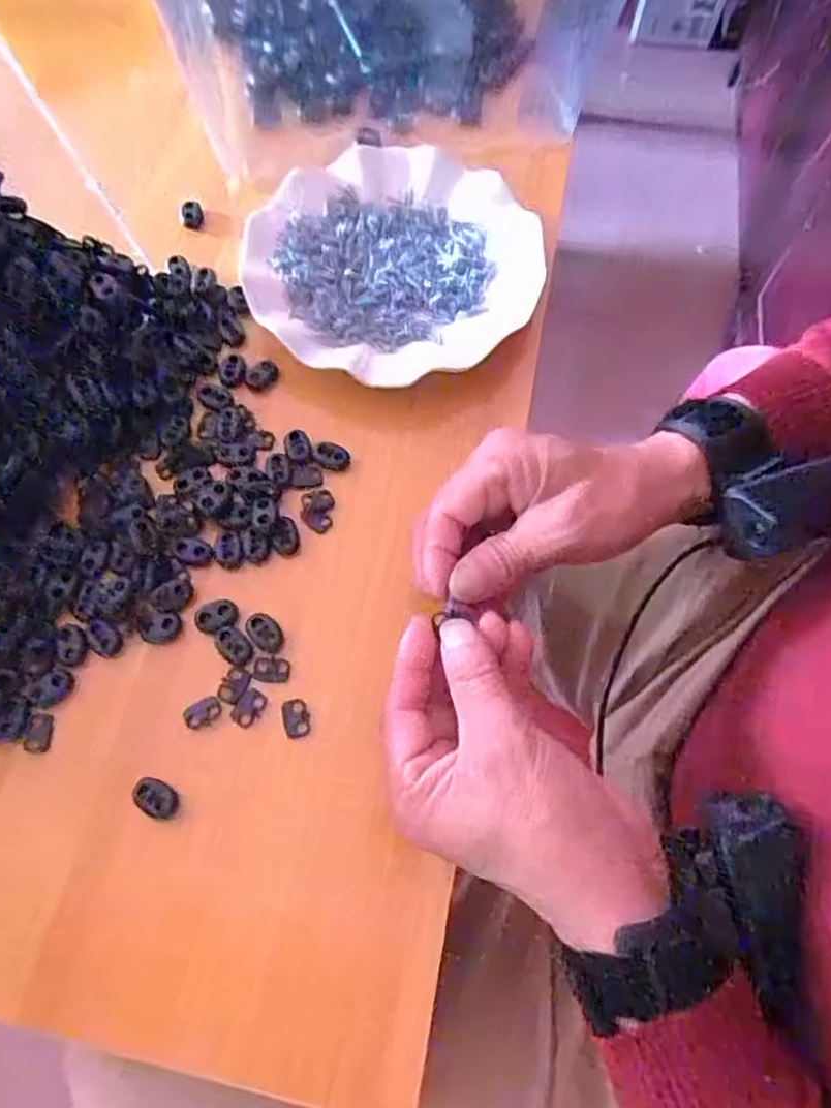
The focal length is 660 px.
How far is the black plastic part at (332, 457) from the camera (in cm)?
37.5
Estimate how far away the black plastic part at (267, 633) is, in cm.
33.7
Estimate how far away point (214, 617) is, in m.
0.34
